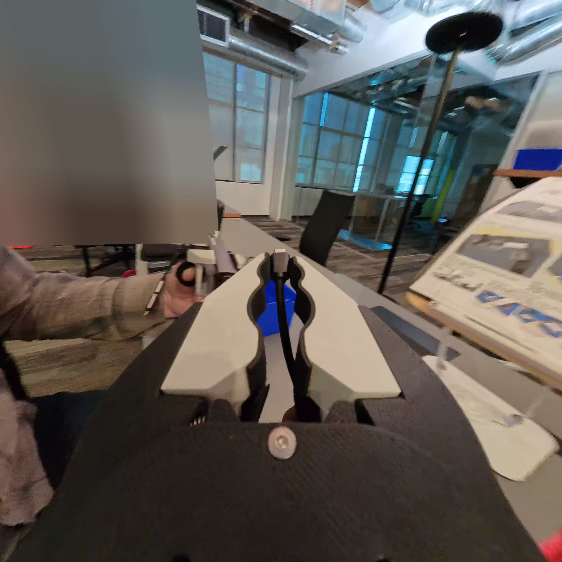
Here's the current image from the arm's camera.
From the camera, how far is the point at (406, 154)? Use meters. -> 4.73 m.
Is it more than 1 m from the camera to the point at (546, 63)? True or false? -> True.
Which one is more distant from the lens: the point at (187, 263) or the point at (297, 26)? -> The point at (297, 26).
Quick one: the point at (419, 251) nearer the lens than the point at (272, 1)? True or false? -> False.
